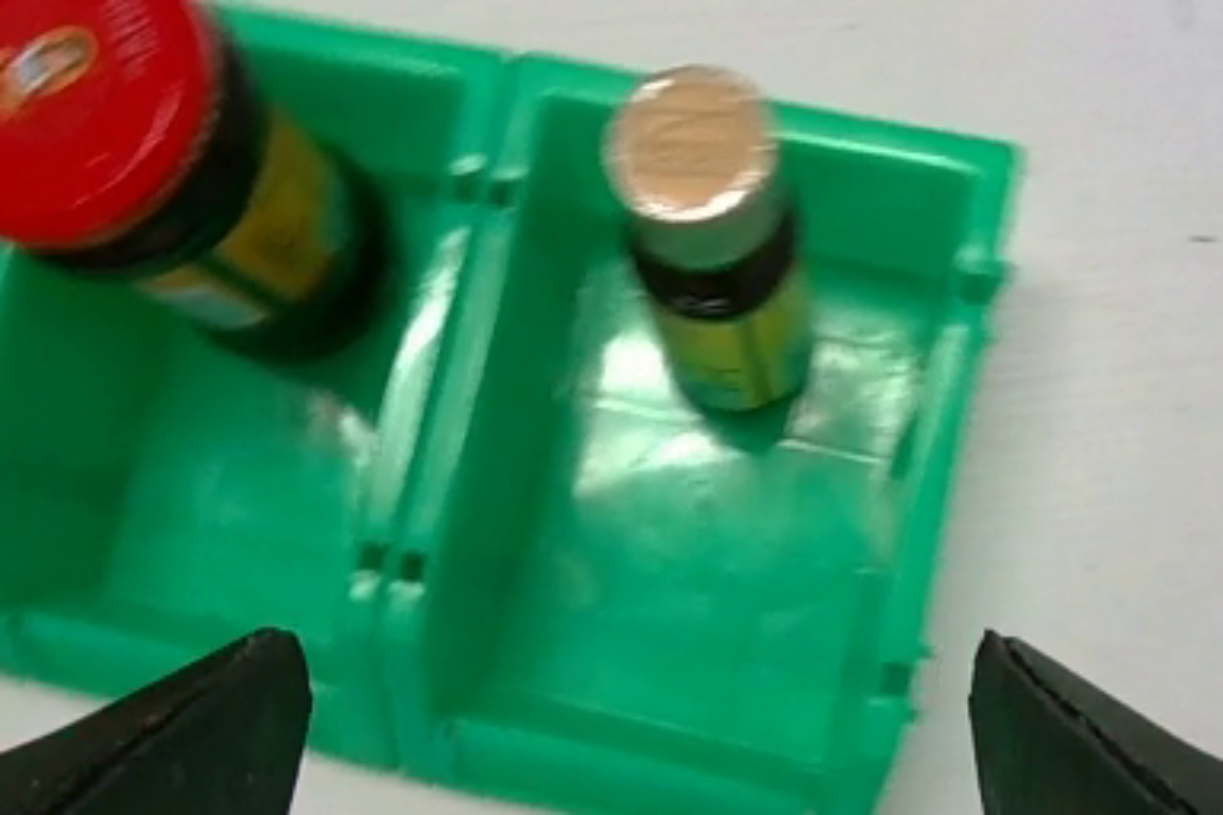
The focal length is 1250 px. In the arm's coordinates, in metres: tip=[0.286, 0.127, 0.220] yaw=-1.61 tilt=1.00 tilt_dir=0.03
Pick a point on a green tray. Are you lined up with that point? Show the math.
Green tray: at (571, 590)
Spot straight below the gripper: (748, 669)
Error right in the image ~ -0.050 m
Error up in the image ~ 0.022 m
Image right, in the arm's axes = (cos(yaw), sin(yaw)) = (cos(-1.61), sin(-1.61)) = (-0.039, -0.999)
Image up, in the arm's axes = (-sin(yaw), cos(yaw)) = (0.999, -0.039)
Move = error right * image right + error up * image up = -0.050 * (-0.039, -0.999) + 0.022 * (0.999, -0.039) = (0.024, 0.049) m
New position = tip + move = (0.286, 0.127) + (0.024, 0.049) = (0.310, 0.176) m
Length of the move = sqrt(0.024**2 + 0.049**2) = 0.055 m
Lined up (within 0.02 m)? 0.055 >= 0.02, so no
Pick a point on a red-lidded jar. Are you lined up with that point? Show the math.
Red-lidded jar: at (74, 109)
Spot straight below the gripper: (748, 669)
Error right in the image ~ -0.119 m
Error up in the image ~ 0.105 m
Image right, in the arm's axes = (cos(yaw), sin(yaw)) = (cos(-1.61), sin(-1.61)) = (-0.039, -0.999)
Image up, in the arm's axes = (-sin(yaw), cos(yaw)) = (0.999, -0.039)
Move = error right * image right + error up * image up = -0.119 * (-0.039, -0.999) + 0.105 * (0.999, -0.039) = (0.110, 0.115) m
New position = tip + move = (0.286, 0.127) + (0.110, 0.115) = (0.396, 0.242) m
Length of the move = sqrt(0.110**2 + 0.115**2) = 0.159 m
Lined up (within 0.02 m)? 0.159 >= 0.02, so no
